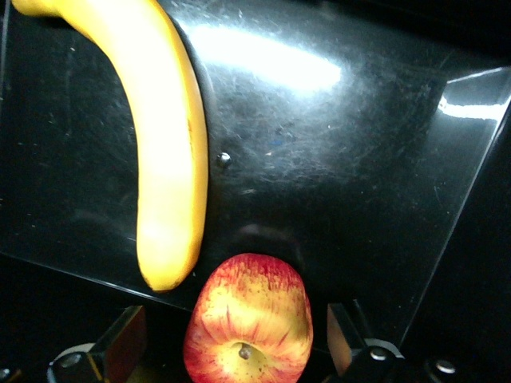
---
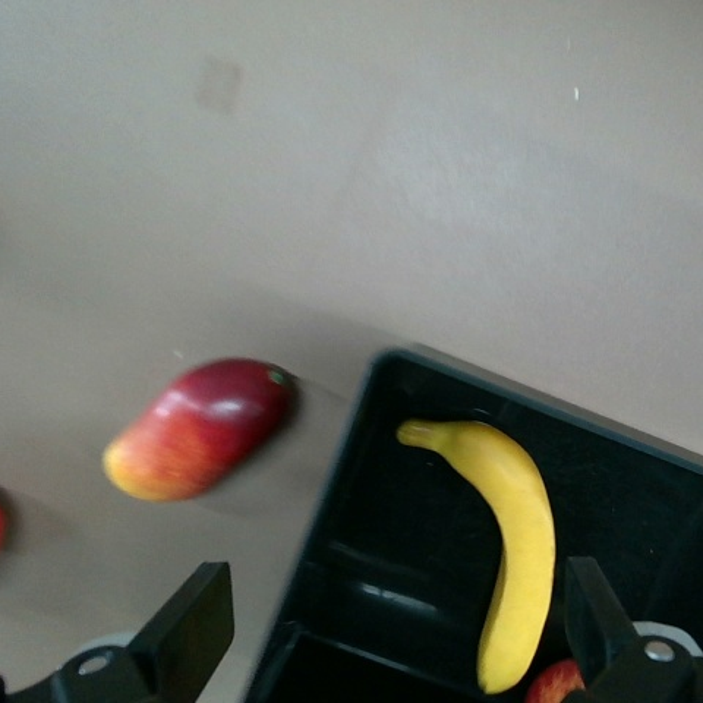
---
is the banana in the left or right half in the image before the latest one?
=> left
